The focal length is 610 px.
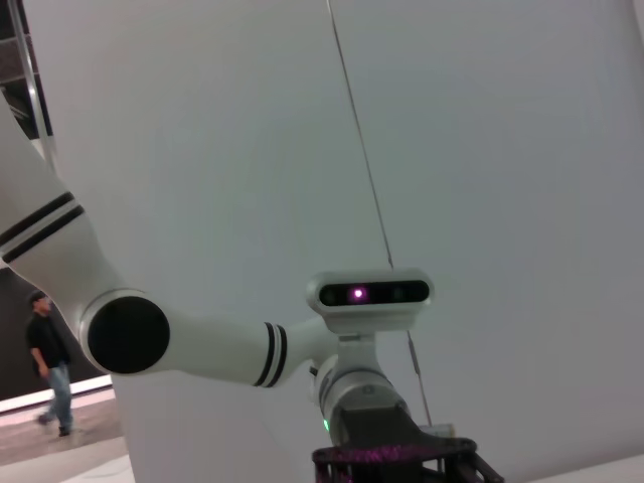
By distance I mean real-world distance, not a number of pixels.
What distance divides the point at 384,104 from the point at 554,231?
0.29m

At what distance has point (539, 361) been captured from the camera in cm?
80.9

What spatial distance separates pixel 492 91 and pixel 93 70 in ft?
1.85

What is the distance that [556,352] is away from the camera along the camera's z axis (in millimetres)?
809

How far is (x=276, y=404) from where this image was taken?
0.82m

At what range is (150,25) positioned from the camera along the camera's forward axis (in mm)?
881

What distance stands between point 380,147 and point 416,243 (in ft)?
0.47

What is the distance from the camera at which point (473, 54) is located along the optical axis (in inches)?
33.69

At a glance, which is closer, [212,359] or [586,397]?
[212,359]

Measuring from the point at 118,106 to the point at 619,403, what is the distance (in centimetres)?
78.9

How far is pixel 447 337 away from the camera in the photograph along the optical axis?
0.82 meters

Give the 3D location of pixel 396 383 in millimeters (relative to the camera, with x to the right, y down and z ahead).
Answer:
(91, 189, 818)

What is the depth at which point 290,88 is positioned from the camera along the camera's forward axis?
86.7cm

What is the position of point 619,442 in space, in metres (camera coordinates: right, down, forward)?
(0.372, 0.256, 0.789)

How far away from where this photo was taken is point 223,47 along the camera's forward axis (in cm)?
87.5

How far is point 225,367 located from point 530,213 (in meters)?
0.51

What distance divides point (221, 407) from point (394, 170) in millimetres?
400

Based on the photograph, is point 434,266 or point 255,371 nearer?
point 255,371

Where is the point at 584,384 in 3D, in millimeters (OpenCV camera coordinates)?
(332, 185, 802)

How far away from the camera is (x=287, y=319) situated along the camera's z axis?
32.88 inches

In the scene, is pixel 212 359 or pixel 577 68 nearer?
pixel 212 359
